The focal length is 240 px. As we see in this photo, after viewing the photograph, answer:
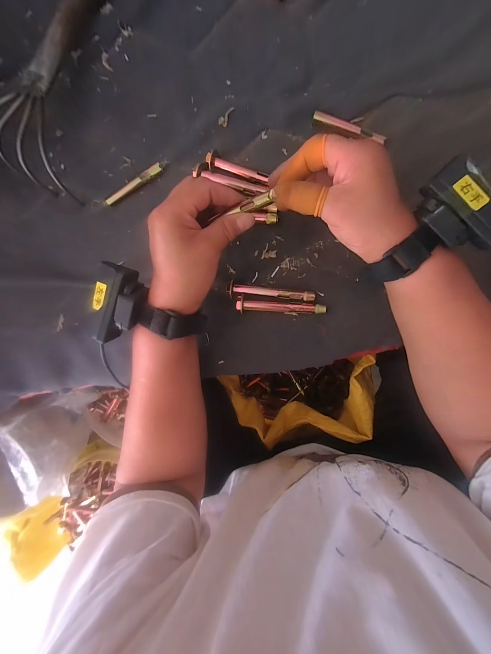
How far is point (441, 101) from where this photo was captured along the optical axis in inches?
10.25

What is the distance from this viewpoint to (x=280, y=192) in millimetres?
205

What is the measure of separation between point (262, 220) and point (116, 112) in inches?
8.90

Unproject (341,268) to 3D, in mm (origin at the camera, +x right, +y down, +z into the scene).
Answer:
(112, -69, 284)

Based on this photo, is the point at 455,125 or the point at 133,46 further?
the point at 133,46

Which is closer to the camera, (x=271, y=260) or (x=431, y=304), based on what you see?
(x=431, y=304)

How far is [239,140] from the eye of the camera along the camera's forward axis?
0.290m

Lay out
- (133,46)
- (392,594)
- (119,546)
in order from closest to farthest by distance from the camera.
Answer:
(392,594) → (119,546) → (133,46)

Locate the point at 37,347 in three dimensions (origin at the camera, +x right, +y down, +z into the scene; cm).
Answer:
(-29.0, 2.9, 33.9)

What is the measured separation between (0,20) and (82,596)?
646 mm

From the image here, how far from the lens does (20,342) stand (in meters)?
0.333

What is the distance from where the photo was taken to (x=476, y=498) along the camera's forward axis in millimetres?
210

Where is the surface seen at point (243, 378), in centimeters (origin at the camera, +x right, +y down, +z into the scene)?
(-0.5, 12.4, 58.9)

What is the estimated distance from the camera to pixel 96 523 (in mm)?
228

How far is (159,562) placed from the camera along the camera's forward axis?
0.197 metres

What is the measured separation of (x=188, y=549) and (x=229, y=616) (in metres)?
0.079

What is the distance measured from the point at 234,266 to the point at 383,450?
1.335ft

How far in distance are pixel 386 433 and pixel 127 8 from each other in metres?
0.693

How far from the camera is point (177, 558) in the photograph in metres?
0.207

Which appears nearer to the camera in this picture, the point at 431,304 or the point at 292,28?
the point at 431,304

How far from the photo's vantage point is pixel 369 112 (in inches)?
10.74

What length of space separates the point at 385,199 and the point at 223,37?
0.291 meters

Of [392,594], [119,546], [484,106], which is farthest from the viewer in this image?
[484,106]
